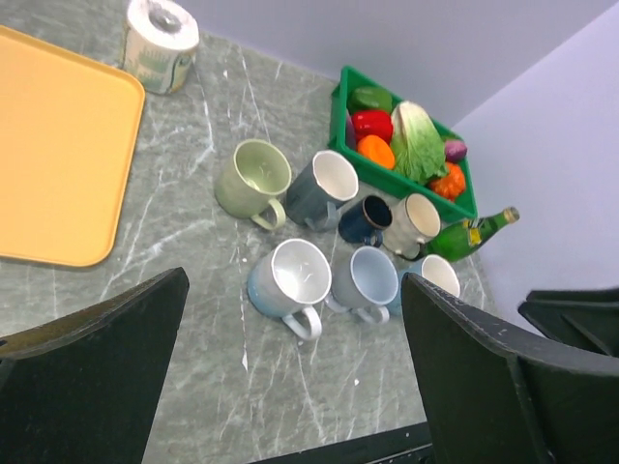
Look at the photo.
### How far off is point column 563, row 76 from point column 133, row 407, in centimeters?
approx 99.7 cm

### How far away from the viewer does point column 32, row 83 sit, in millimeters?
Estimated at 483 mm.

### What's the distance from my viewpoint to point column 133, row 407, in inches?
Around 4.2 in.

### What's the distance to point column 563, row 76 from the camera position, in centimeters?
I'd estimate 80.4 cm.

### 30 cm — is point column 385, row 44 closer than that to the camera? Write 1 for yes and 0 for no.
0

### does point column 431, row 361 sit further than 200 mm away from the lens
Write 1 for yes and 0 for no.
0

